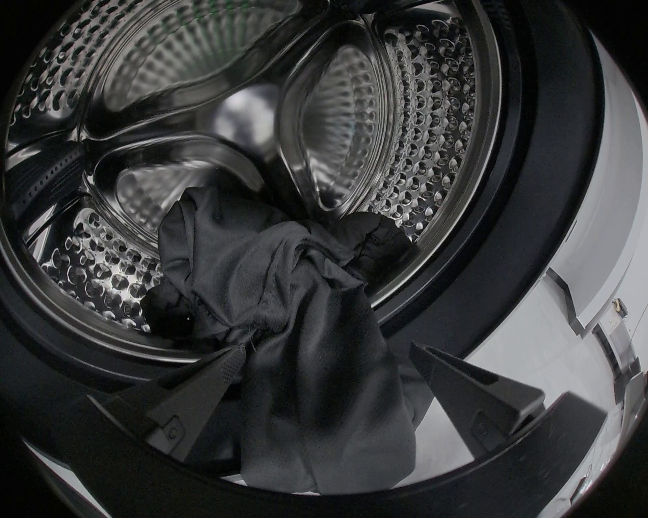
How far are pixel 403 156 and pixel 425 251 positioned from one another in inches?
8.39

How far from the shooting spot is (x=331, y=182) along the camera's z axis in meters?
0.309

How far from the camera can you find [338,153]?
285 mm

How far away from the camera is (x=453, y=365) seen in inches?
2.49

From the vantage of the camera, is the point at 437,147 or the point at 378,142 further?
the point at 378,142

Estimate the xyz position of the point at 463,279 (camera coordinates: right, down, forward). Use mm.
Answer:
(105, 16, 109)

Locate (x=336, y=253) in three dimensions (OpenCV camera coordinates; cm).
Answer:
(1.1, -0.4, 14.4)

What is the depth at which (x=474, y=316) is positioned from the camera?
9.7 centimetres

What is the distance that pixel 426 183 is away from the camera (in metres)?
0.229

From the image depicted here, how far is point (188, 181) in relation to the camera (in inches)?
7.41

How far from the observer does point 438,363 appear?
0.227 feet

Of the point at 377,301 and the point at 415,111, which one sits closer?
the point at 377,301

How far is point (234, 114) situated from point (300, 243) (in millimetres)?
188

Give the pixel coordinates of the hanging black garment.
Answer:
(303,324)

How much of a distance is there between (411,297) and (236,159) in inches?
10.10

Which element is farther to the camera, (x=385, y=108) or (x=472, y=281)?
(x=385, y=108)

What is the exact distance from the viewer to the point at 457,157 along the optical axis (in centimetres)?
17.5

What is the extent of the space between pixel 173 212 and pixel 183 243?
0.033m

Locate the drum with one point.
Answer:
[338,121]
